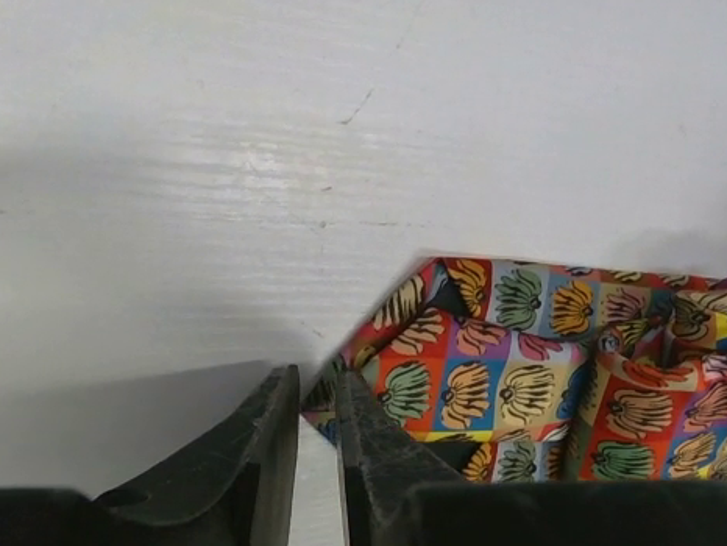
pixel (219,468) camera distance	8.3 centimeters.
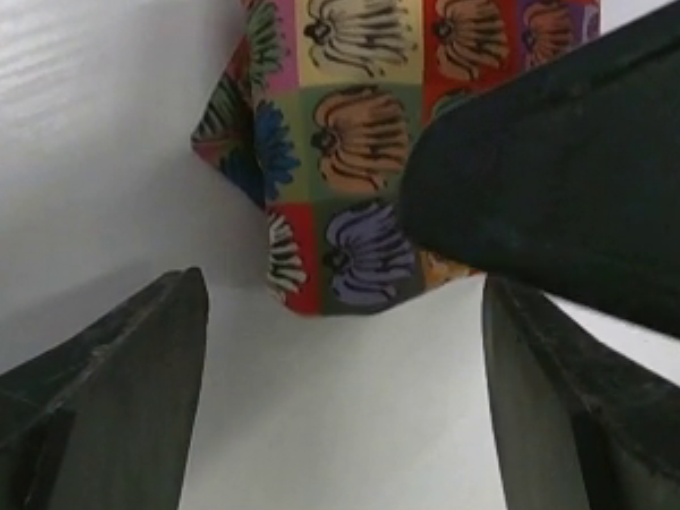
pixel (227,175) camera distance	18.0 centimeters.
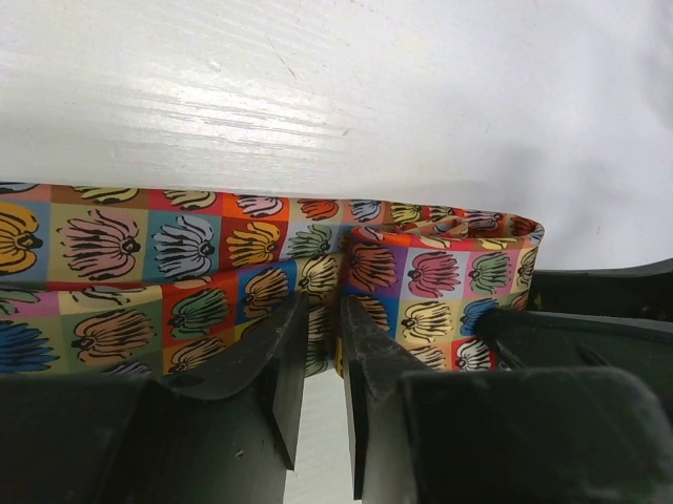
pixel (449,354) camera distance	15.6 centimeters.
